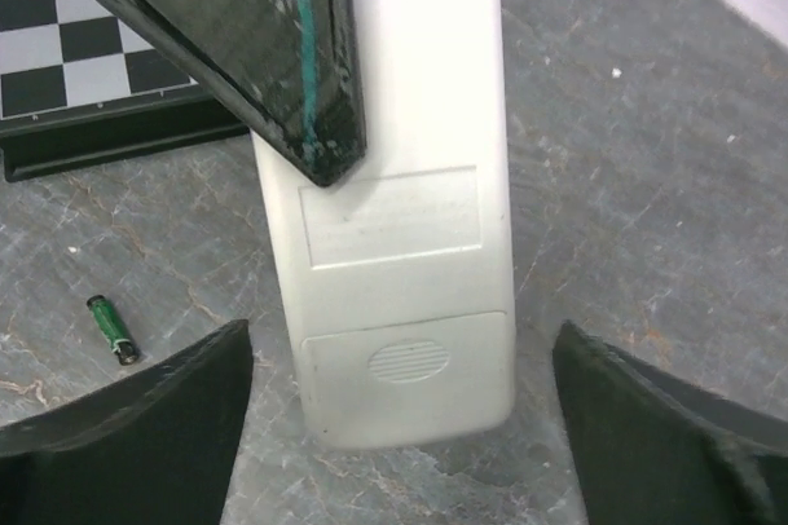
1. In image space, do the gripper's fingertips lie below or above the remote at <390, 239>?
Below.
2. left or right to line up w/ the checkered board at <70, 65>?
Left.
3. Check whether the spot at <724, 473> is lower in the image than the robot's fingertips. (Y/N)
Y.
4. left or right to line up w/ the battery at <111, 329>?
Left.
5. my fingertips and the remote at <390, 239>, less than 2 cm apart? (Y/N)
N.
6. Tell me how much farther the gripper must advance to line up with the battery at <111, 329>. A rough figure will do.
About 8 cm.
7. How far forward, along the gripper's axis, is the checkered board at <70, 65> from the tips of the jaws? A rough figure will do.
About 23 cm.
